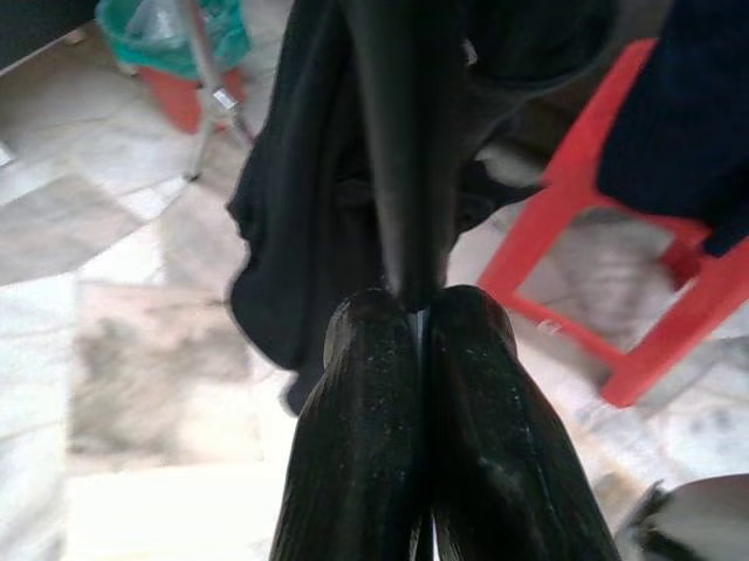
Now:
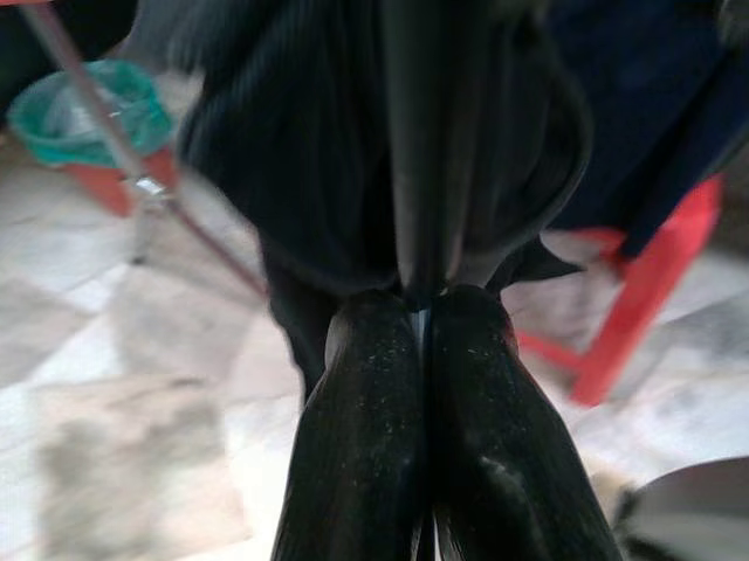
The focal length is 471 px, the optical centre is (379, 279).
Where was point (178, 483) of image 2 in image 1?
[201, 396]
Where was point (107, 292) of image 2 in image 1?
[160, 203]
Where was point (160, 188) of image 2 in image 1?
[233, 103]
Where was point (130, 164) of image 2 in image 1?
[209, 75]
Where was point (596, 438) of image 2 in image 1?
[619, 439]
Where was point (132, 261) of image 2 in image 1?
[189, 177]
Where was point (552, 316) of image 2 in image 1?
[599, 310]
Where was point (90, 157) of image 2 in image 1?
[168, 64]
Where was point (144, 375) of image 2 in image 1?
[184, 289]
